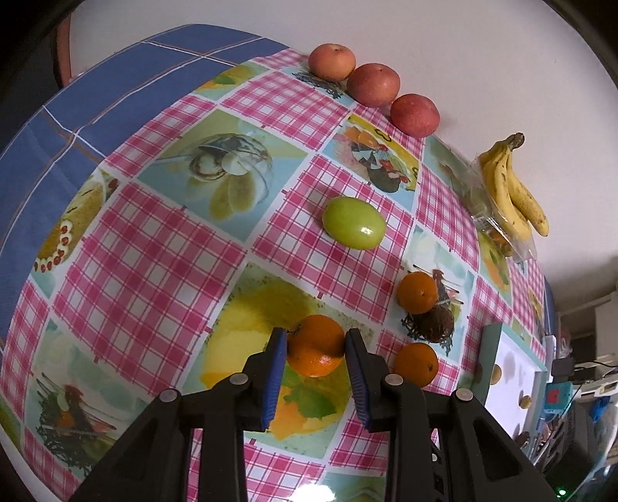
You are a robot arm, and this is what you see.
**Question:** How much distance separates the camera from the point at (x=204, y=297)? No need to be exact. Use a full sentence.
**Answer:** The point at (x=204, y=297) has a depth from the camera of 14 cm.

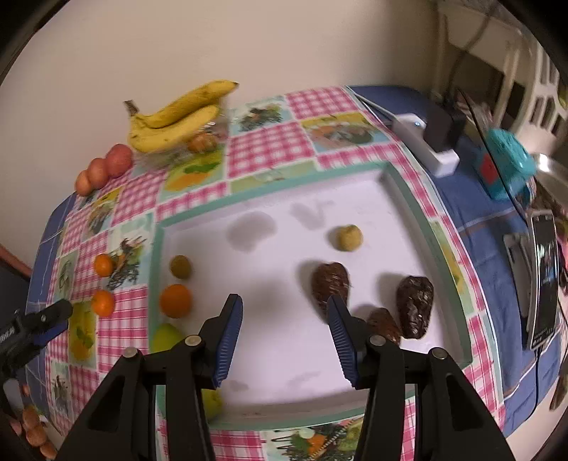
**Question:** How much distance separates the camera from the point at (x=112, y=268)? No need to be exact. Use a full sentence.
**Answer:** The point at (x=112, y=268) has a depth from the camera of 25 cm.

